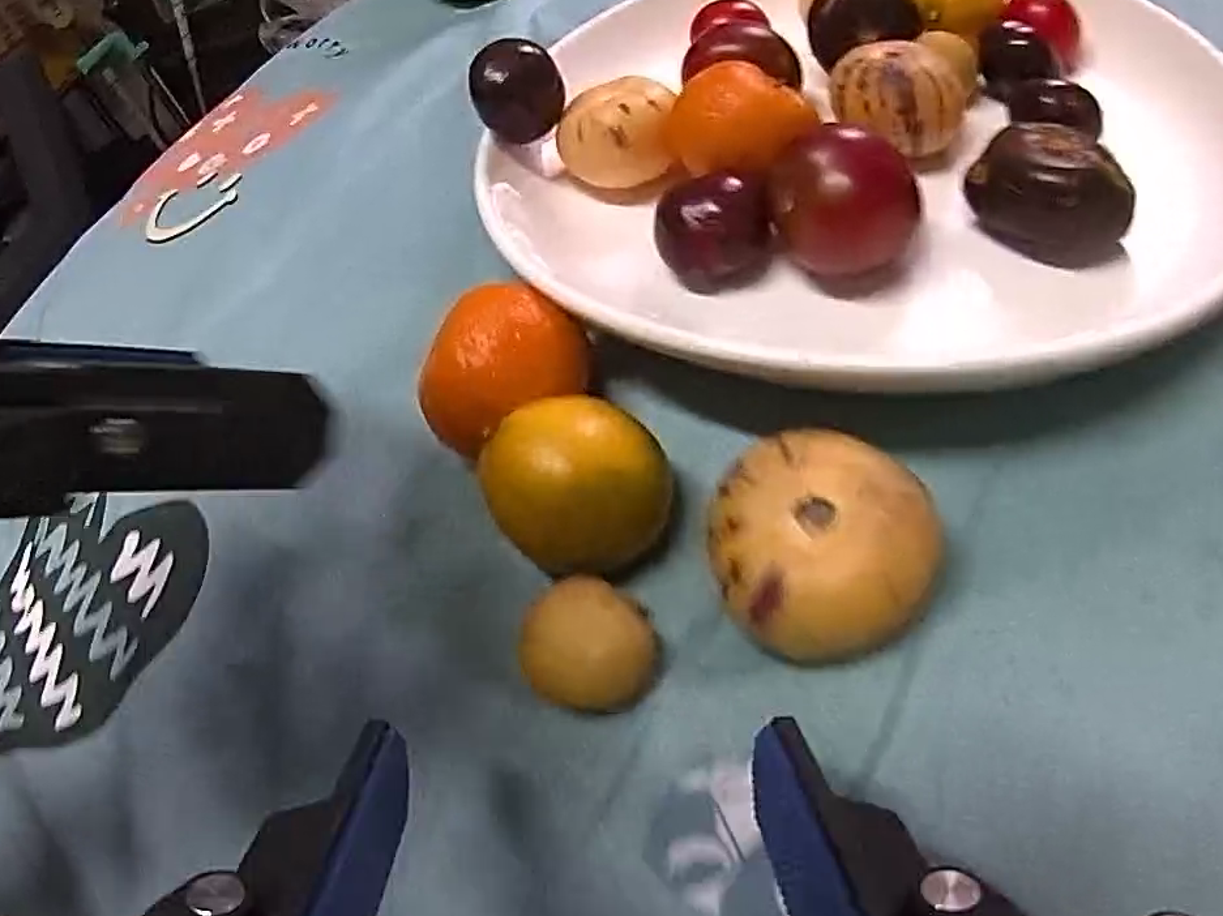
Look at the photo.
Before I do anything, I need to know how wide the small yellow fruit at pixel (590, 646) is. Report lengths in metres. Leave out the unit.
0.028
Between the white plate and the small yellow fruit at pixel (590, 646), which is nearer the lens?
small yellow fruit
